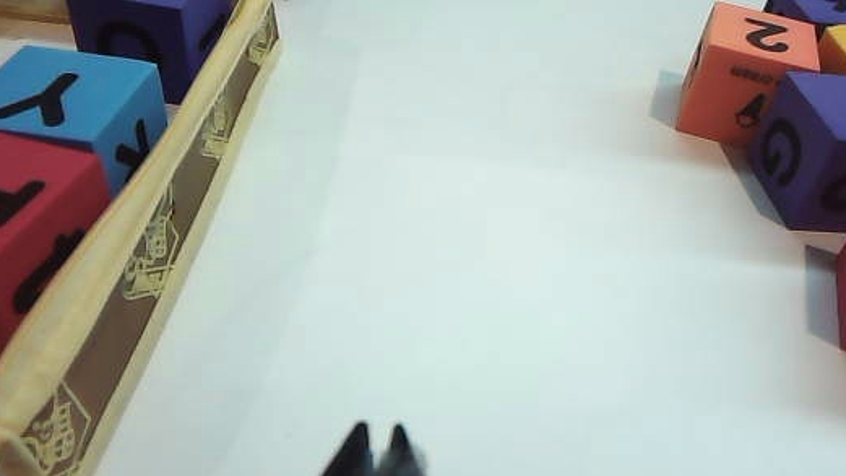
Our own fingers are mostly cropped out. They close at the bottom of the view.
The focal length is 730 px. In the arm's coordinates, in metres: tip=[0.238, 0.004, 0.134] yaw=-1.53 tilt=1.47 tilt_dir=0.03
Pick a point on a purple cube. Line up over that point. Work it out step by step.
Purple cube: at (833, 135)
Where the gripper would land: below the picture
Gap right in the picture ≈ 0.167 m
Gap up in the picture ≈ 0.195 m
Picture right, in the arm's axes = (cos(yaw), sin(yaw)) = (cos(-1.53), sin(-1.53)) = (0.041, -0.999)
Picture up, in the arm's axes = (-sin(yaw), cos(yaw)) = (0.999, 0.041)
Move = gap right × picture right + gap up × picture up = 0.167 × (0.041, -0.999) + 0.195 × (0.999, 0.041) = (0.202, -0.159) m
New position = tip + move = (0.238, 0.004) + (0.202, -0.159) = (0.440, -0.155) m
Length of the move = √(0.202² + (-0.159)²) = 0.257 m
Lined up to begin with (within 0.02 m)? 0.257 ≥ 0.02, so no
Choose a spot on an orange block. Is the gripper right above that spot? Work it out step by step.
Orange block: at (747, 49)
Where the gripper would land: below the picture
Gap right in the picture ≈ 0.150 m
Gap up in the picture ≈ 0.255 m
Picture right, in the arm's axes = (cos(yaw), sin(yaw)) = (cos(-1.53), sin(-1.53)) = (0.041, -0.999)
Picture up, in the arm's axes = (-sin(yaw), cos(yaw)) = (0.999, 0.041)
Move = gap right × picture right + gap up × picture up = 0.150 × (0.041, -0.999) + 0.255 × (0.999, 0.041) = (0.261, -0.139) m
New position = tip + move = (0.238, 0.004) + (0.261, -0.139) = (0.499, -0.135) m
Length of the move = √(0.261² + (-0.139)²) = 0.296 m
Lined up (within 0.02 m)? 0.296 ≥ 0.02, so no
